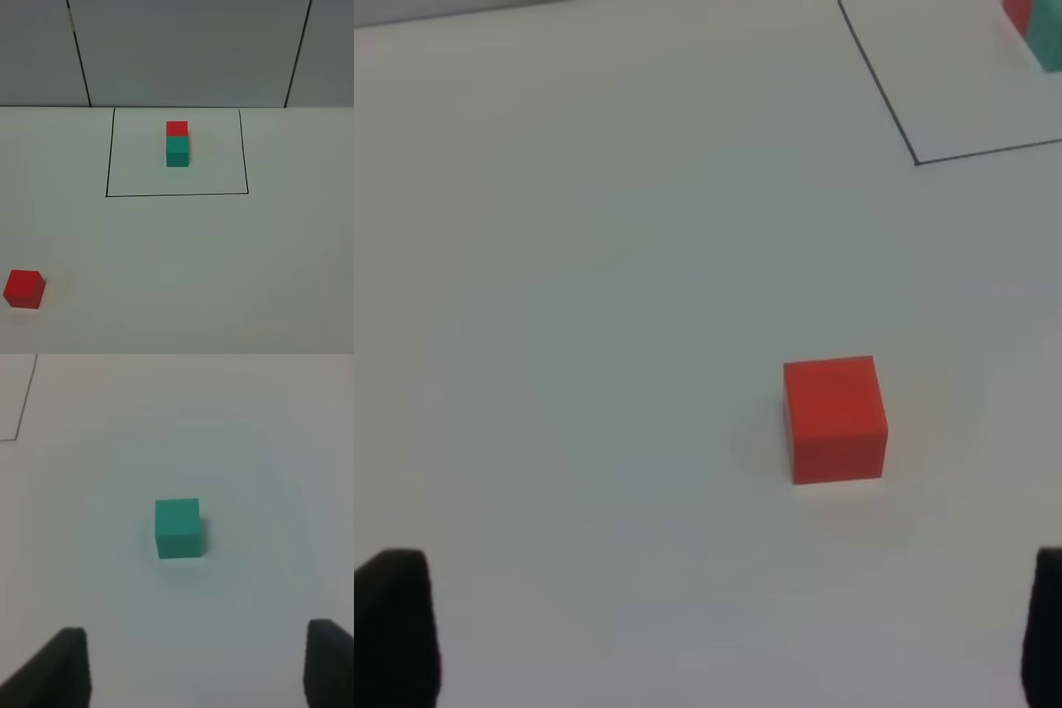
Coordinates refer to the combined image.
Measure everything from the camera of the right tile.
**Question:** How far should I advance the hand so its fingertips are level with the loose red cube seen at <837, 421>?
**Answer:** 18.9 centimeters

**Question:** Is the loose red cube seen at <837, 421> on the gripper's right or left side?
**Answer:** right

